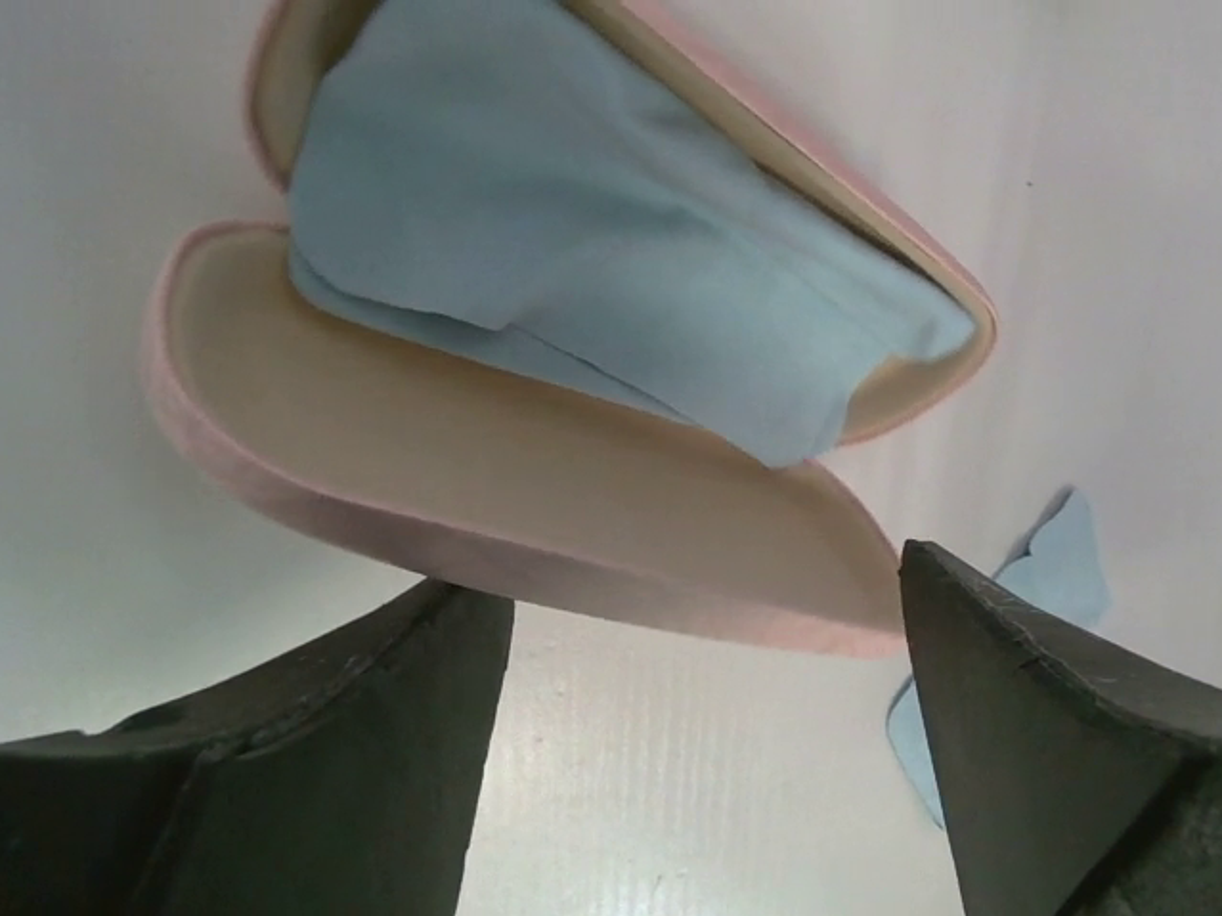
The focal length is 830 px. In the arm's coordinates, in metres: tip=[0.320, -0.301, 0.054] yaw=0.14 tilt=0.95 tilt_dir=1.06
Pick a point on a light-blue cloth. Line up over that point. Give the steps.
Light-blue cloth: pixel (545, 228)
Spot straight below the gripper: (575, 517)
Gap right in the picture ≈ -0.013 m
Gap up in the picture ≈ 0.059 m
Picture right, in the arm's axes = (cos(yaw), sin(yaw)) = (cos(0.14), sin(0.14)) = (0.990, 0.140)
Picture up, in the arm's axes = (-sin(yaw), cos(yaw)) = (-0.140, 0.990)
Move = gap right · picture right + gap up · picture up = -0.013 · (0.990, 0.140) + 0.059 · (-0.140, 0.990) = (-0.021, 0.057) m
Target = tip + move = (0.320, -0.301) + (-0.021, 0.057) = (0.299, -0.244) m
Length of the move = √((-0.021)² + 0.057²) = 0.061 m
Lined up before the move (within 0.02 m)? 0.061 ≥ 0.02, so no
